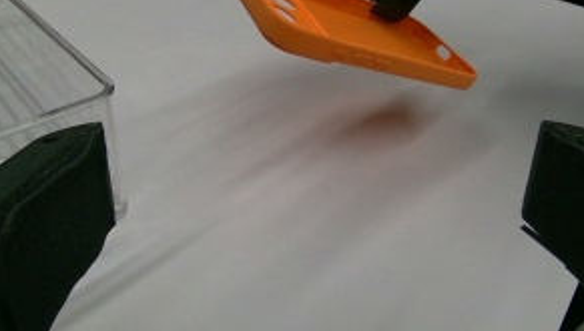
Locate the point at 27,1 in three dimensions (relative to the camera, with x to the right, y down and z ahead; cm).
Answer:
(-23.9, -14.9, 38.1)

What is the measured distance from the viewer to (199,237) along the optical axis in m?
0.22

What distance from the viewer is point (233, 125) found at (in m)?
0.29

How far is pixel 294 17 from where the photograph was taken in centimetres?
23.1

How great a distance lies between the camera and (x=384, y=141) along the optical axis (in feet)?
0.97

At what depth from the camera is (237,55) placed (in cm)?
35.5

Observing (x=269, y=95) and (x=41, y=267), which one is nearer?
(x=41, y=267)

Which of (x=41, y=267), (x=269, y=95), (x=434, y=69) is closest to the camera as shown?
(x=41, y=267)

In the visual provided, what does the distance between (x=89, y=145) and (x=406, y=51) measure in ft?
0.76

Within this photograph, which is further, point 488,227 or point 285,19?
point 488,227

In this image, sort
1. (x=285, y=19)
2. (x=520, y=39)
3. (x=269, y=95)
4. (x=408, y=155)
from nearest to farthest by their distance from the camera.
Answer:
(x=285, y=19)
(x=408, y=155)
(x=269, y=95)
(x=520, y=39)

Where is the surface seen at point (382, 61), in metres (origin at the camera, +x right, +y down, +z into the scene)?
(0.046, -0.054, 0.220)

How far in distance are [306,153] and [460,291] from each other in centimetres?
11.8

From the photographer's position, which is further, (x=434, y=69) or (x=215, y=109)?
(x=215, y=109)

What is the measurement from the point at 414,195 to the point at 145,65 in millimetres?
219

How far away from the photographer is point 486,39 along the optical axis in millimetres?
437

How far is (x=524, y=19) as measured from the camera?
488 millimetres

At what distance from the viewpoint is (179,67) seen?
331 millimetres

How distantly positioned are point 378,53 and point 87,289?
17.5cm

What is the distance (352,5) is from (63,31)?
0.787 feet

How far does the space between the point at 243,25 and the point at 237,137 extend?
6.41 inches

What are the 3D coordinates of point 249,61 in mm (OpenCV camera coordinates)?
(-34, -85, 350)

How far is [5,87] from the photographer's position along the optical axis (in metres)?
0.29
